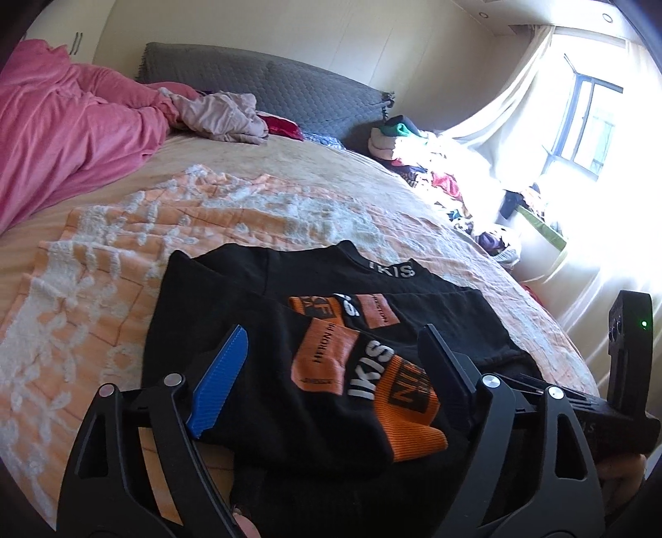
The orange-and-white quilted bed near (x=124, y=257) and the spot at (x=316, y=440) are 24.8 cm apart.
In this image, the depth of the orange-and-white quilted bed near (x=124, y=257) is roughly 20.3 cm.
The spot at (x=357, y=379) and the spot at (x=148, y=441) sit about 15.3 cm from each other.
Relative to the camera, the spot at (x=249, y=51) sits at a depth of 145.6 cm.
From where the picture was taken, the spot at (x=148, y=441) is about 9.7 cm away.
